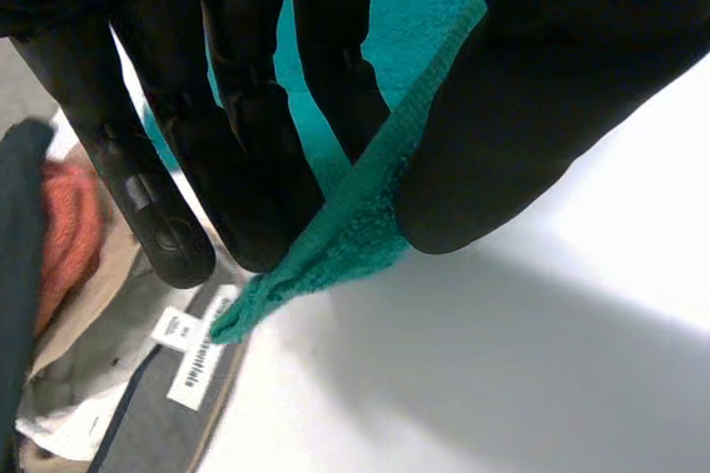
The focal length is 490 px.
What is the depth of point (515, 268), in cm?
18.8
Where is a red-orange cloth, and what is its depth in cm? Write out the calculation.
Position in the image: (72, 205)
Edges: (43, 247), (99, 250)
Span in the image = √((99 − 43)² + (250 − 247)²) = 56 px
Physical span ≈ 3.4 cm
Depth = focal length × physical span ÷ span in the image = 490 × 3.4 ÷ 56 = 29.8 cm
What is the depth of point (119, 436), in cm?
24.2
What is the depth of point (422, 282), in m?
0.210
